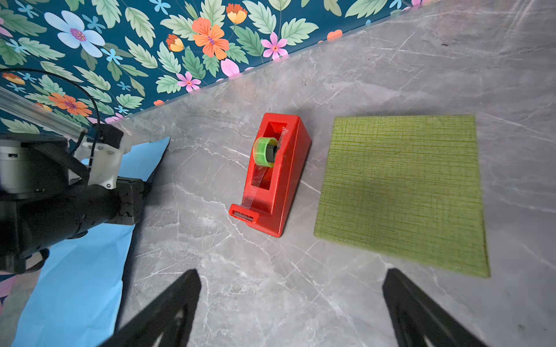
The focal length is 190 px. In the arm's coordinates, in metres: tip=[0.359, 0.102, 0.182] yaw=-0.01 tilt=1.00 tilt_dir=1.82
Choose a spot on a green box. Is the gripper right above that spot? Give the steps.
Green box: at (403, 192)
Going straight down, the gripper lands at: (340, 276)
Error right in the image: about 0.075 m
Error up in the image: about 0.063 m
Image right, in the arm's axes = (cos(yaw), sin(yaw)) = (cos(-0.01), sin(-0.01)) = (1.000, -0.010)
Image up, in the arm's axes = (-sin(yaw), cos(yaw)) = (0.010, 1.000)
Move = error right * image right + error up * image up = 0.075 * (1.000, -0.010) + 0.063 * (0.010, 1.000) = (0.076, 0.062) m
Target = tip + move = (0.359, 0.102) + (0.076, 0.062) = (0.435, 0.164) m
Distance to move = sqrt(0.076^2 + 0.062^2) = 0.098 m
Lined up (within 0.02 m)? 0.098 >= 0.02, so no
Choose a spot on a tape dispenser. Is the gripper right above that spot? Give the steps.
Tape dispenser: at (274, 177)
Going straight down, the gripper lands at: (340, 276)
Error right in the image: about -0.060 m
Error up in the image: about 0.105 m
Image right, in the arm's axes = (cos(yaw), sin(yaw)) = (cos(-0.01), sin(-0.01)) = (1.000, -0.010)
Image up, in the arm's axes = (-sin(yaw), cos(yaw)) = (0.010, 1.000)
Move = error right * image right + error up * image up = -0.060 * (1.000, -0.010) + 0.105 * (0.010, 1.000) = (-0.059, 0.106) m
Target = tip + move = (0.359, 0.102) + (-0.059, 0.106) = (0.300, 0.208) m
Distance to move = sqrt((-0.059)^2 + 0.106^2) = 0.121 m
Lined up (within 0.02 m)? 0.121 >= 0.02, so no
